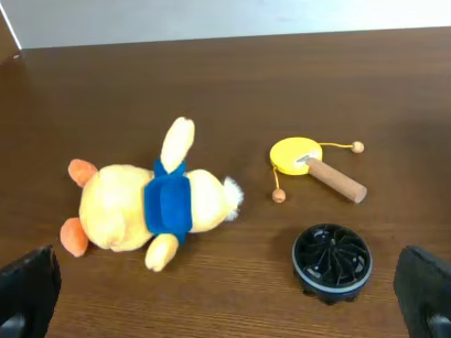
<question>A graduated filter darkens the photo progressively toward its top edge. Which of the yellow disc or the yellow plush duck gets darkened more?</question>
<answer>the yellow disc</answer>
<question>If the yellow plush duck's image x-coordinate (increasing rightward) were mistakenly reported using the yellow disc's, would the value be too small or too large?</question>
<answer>too large</answer>
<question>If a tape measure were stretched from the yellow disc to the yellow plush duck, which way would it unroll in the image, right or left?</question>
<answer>left</answer>
